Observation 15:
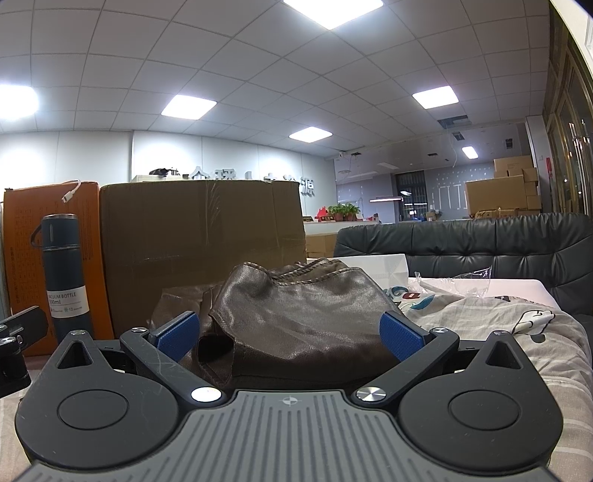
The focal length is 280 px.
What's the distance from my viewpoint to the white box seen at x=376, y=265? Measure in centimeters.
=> Approximately 68 cm.
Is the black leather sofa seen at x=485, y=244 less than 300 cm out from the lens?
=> Yep.
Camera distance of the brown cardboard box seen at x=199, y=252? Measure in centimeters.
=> Approximately 47 cm.
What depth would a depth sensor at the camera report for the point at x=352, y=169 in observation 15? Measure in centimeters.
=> Approximately 576 cm.
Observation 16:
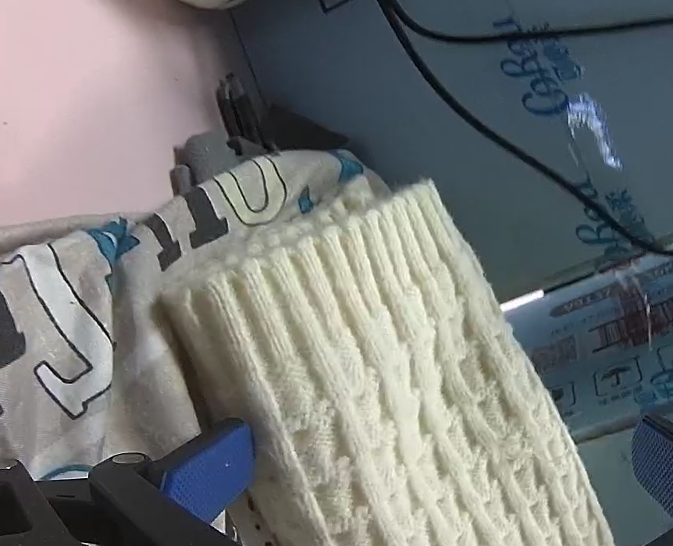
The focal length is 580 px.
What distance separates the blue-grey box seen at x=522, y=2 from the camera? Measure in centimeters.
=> Approximately 24 cm.
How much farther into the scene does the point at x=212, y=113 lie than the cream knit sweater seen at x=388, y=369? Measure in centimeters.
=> Approximately 8 cm.
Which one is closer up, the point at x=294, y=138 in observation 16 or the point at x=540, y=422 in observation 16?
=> The point at x=540, y=422 in observation 16.
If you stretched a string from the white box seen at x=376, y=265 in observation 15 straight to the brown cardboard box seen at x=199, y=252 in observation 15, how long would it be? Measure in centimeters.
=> Approximately 43 cm.
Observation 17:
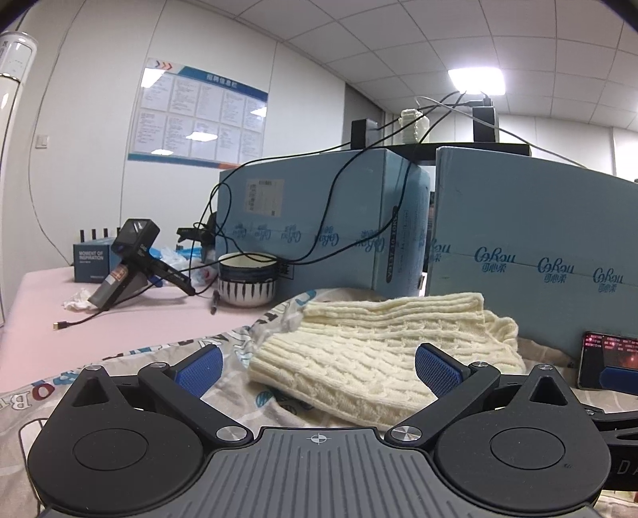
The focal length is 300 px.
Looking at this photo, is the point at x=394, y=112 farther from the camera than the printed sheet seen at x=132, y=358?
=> Yep.
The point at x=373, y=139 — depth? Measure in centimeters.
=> Approximately 53 cm.
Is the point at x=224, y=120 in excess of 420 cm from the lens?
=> Nope.
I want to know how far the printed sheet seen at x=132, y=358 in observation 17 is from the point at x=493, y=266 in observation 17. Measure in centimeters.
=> Approximately 41 cm.
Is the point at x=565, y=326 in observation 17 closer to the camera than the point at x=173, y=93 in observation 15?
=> Yep.
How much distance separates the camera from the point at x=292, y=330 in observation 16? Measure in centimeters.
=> Approximately 16 cm.
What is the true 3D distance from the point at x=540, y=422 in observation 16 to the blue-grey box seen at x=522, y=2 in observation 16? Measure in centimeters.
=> Approximately 19 cm.
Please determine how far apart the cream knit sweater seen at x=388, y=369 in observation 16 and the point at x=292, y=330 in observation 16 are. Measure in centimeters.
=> Approximately 4 cm.
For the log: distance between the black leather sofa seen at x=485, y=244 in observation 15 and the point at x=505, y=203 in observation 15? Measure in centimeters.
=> Approximately 41 cm.
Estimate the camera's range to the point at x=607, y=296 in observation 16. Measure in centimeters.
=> Approximately 36 cm.
